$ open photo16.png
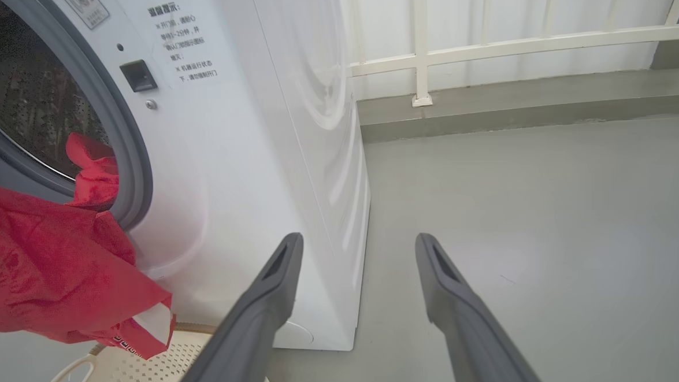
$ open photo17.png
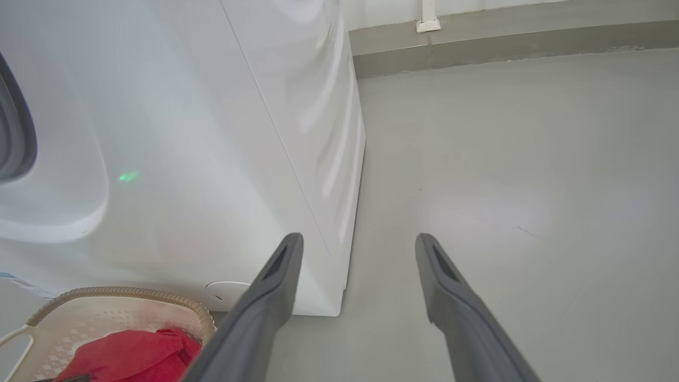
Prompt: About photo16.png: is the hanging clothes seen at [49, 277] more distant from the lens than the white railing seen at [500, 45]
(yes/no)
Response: No

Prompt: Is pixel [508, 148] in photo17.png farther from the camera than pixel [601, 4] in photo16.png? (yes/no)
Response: No

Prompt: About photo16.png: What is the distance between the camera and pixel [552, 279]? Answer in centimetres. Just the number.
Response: 50.6

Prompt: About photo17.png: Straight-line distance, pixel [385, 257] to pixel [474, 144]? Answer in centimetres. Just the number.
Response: 35.0

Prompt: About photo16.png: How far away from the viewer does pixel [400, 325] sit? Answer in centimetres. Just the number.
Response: 50.0

